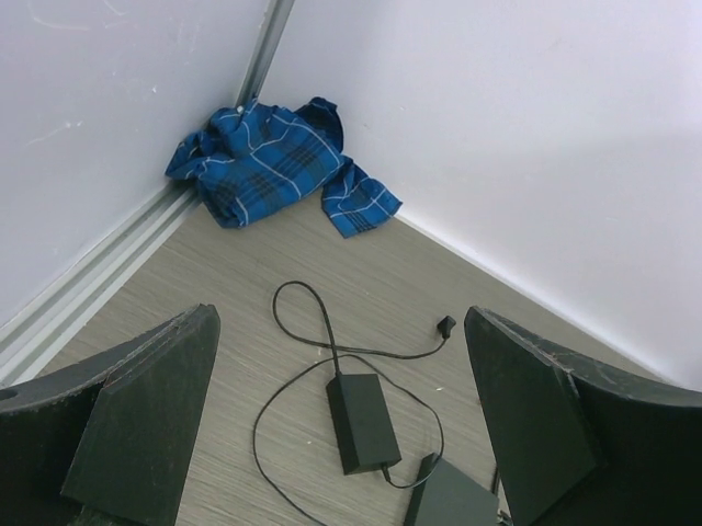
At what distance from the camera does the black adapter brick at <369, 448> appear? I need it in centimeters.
around 46.5 cm
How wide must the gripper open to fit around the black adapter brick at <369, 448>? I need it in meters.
around 0.063 m
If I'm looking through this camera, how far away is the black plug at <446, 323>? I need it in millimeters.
around 682 mm
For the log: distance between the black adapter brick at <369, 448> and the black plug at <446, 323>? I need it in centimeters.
around 27.6 cm
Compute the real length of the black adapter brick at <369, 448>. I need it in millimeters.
around 105 mm
